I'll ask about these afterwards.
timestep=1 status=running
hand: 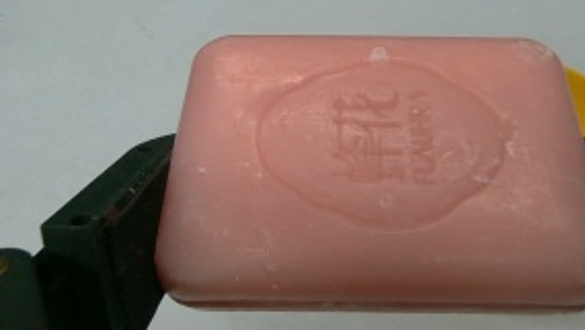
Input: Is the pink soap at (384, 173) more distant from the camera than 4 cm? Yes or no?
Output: Yes
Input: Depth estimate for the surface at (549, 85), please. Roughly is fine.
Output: Roughly 8 cm
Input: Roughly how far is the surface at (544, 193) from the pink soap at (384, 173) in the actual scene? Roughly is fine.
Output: Roughly 3 cm
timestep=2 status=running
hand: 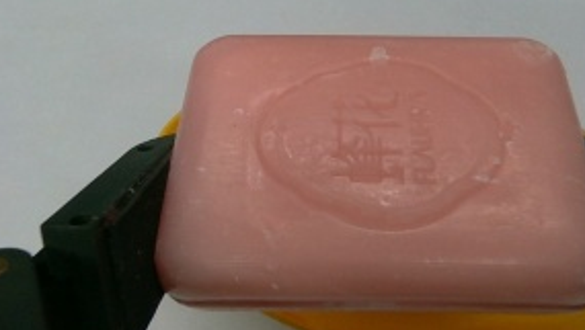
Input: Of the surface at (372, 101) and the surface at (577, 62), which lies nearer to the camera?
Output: The surface at (372, 101)
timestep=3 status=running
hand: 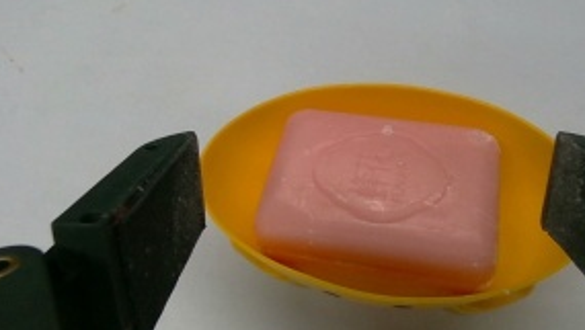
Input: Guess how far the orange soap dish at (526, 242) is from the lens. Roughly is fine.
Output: Roughly 14 cm
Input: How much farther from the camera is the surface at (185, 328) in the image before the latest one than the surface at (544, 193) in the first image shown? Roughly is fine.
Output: 9 cm
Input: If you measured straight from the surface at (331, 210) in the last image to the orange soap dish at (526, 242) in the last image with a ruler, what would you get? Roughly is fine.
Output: Roughly 6 cm
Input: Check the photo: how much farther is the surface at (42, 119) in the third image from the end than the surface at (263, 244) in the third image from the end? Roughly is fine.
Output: Roughly 24 cm
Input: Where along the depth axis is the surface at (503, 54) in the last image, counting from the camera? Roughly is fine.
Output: Roughly 23 cm
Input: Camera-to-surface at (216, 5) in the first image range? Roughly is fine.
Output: Roughly 35 cm
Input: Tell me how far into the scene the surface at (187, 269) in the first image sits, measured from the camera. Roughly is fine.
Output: Roughly 8 cm
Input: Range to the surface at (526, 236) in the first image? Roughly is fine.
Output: Roughly 7 cm
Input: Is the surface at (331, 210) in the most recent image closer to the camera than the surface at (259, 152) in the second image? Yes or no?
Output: No
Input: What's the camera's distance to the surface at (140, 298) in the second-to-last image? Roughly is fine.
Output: Roughly 8 cm
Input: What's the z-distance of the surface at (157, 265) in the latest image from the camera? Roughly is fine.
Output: Roughly 8 cm
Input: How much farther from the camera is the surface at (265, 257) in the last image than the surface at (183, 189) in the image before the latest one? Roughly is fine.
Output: 6 cm
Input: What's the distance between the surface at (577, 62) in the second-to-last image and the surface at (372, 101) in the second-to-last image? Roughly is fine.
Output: Roughly 15 cm
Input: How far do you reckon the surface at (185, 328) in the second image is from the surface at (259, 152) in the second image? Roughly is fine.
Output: Roughly 10 cm
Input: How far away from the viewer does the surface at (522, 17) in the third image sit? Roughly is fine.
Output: Roughly 24 cm
